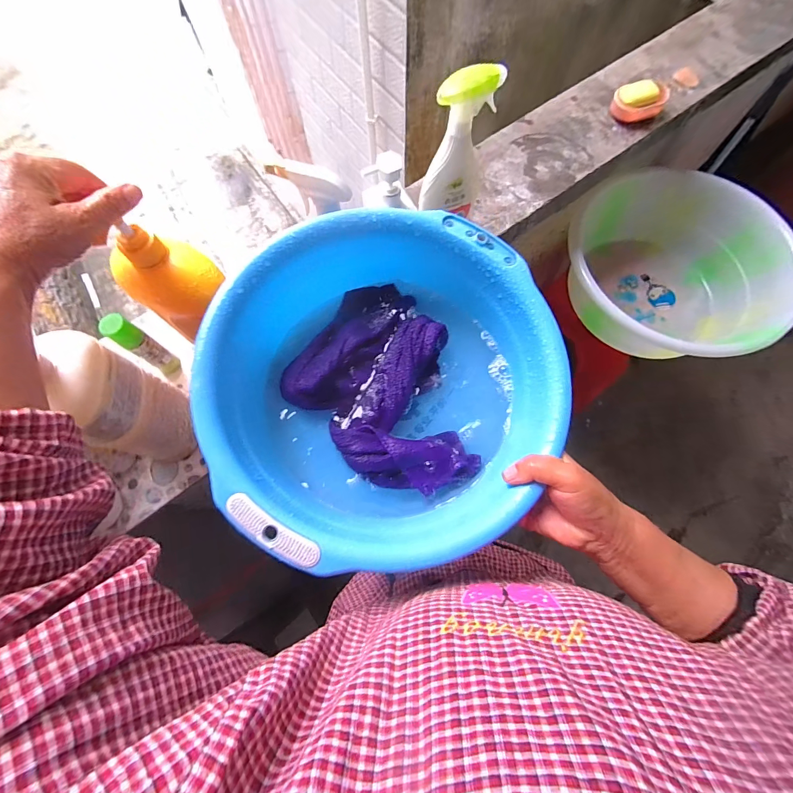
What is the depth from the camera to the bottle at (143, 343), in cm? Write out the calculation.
Opposite edges: (99, 320), (181, 371)
Physical size parallel to the image plane ~ 13.8 cm
Size in pixels = sqrt((181 - 99)**2 + (371 - 320)**2) = 97 px
Focal length ~ 360 px
Distance from the camera = focal length * physical size / size in pixels = 360 * 13.8 / 97 = 51.2 cm
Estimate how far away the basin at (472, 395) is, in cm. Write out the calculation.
Opposite edges: (188, 390), (571, 390)
Physical size parallel to the image plane ~ 38.6 cm
Size in pixels = 571 - 188 = 383 px
Distance from the camera = focal length * physical size / size in pixels = 360 * 38.6 / 383 = 36.3 cm
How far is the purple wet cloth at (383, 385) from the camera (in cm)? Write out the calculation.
Opposite edges: (329, 322), (476, 475)
Physical size parallel to the image plane ~ 22.9 cm
Size in pixels = sqrt((476 - 329)**2 + (475 - 322)**2) = 212 px
Distance from the camera = focal length * physical size / size in pixels = 360 * 22.9 / 212 = 38.9 cm
